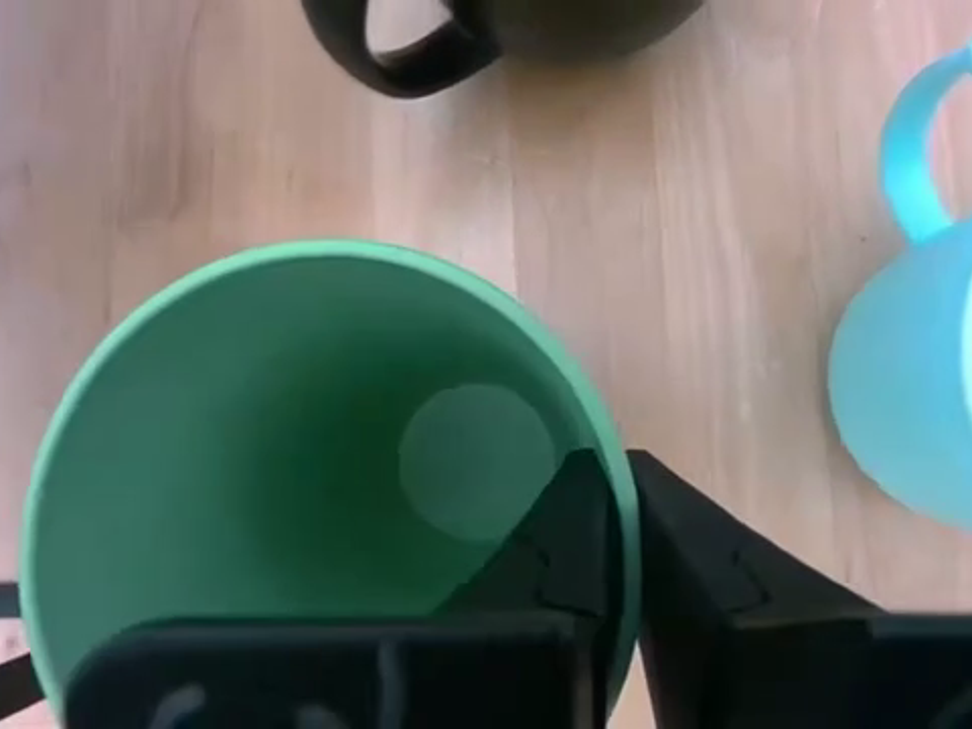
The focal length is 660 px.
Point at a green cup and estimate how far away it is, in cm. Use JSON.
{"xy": [327, 414], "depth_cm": 14.5}
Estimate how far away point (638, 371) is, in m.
0.207
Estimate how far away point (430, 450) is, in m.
0.175
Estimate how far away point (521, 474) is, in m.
0.174
